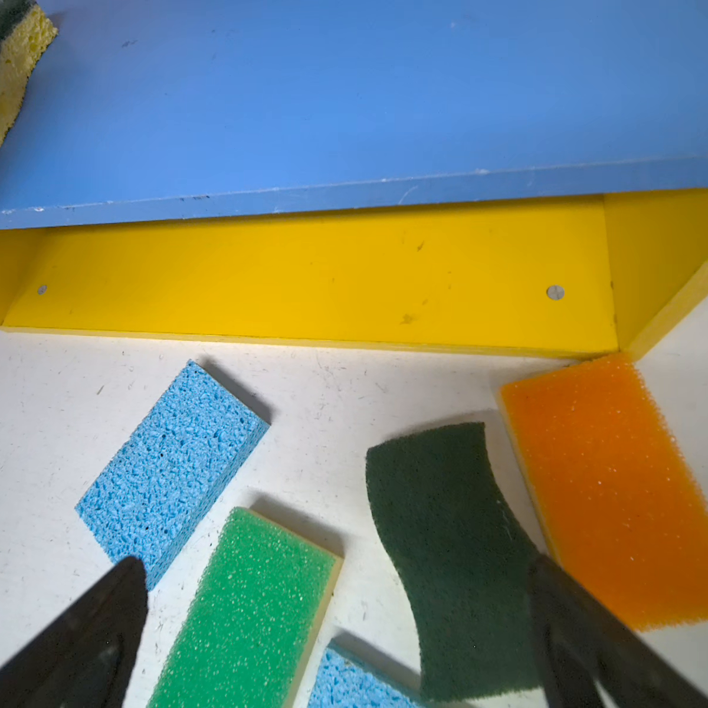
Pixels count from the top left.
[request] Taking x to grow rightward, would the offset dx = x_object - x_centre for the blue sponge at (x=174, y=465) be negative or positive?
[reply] Negative.
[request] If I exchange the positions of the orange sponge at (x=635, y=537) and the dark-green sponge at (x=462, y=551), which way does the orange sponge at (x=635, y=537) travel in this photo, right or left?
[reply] Left.
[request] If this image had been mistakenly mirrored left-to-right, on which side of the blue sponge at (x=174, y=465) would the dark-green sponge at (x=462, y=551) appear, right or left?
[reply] Left.
